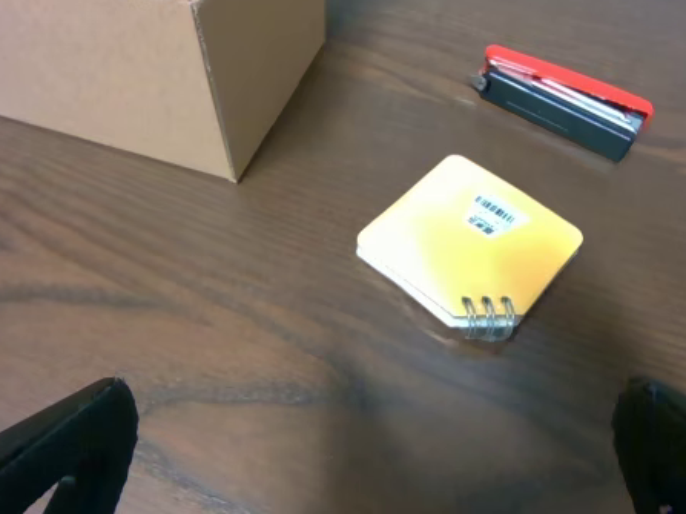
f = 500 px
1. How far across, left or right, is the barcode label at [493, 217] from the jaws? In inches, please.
right 2 in
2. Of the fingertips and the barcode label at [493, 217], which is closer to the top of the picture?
the barcode label at [493, 217]
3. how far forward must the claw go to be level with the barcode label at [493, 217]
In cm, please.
15 cm
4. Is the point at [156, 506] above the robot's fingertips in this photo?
no
